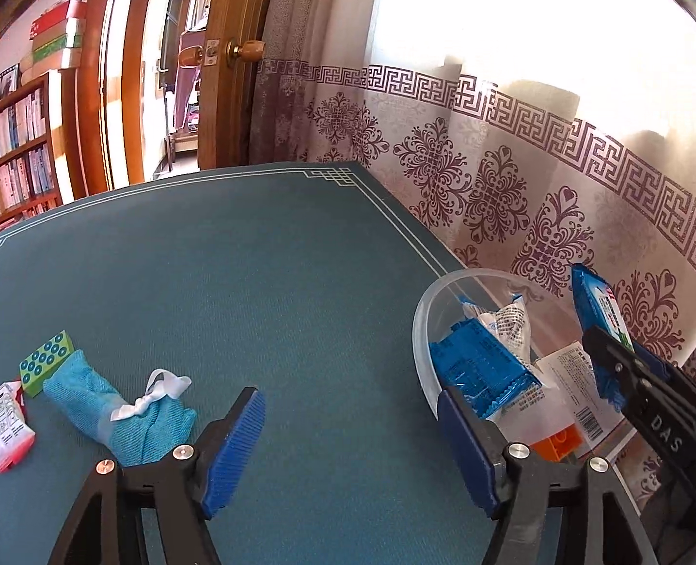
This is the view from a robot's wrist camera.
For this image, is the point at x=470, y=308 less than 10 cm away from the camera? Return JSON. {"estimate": false}
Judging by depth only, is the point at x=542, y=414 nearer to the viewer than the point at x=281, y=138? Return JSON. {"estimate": true}
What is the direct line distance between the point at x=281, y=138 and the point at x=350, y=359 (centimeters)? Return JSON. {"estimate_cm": 80.0}
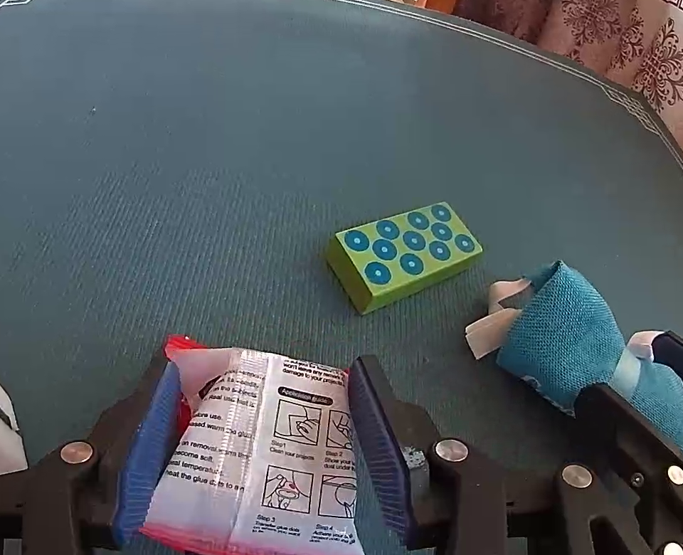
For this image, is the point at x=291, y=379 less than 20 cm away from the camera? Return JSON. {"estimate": true}
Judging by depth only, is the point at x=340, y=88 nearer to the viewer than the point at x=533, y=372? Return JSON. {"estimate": false}
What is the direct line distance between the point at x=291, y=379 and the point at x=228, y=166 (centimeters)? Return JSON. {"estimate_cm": 11.5}
